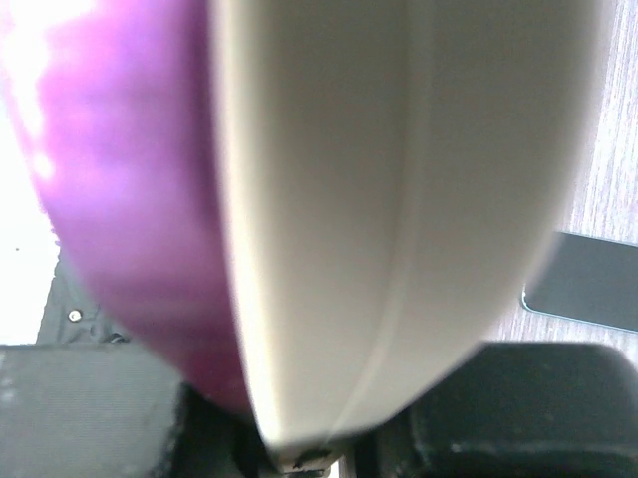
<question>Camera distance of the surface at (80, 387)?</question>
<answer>Depth: 0.03m.</answer>
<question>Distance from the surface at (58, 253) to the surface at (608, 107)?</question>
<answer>Straight line: 0.49m.</answer>
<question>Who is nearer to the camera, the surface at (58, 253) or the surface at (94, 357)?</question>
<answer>The surface at (94, 357) sits closer.</answer>
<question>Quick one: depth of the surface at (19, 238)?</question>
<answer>Estimated at 0.33m.</answer>
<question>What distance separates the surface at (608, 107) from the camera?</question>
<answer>0.34m from the camera.</answer>
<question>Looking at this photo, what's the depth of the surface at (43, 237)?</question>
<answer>Close to 0.33m.</answer>
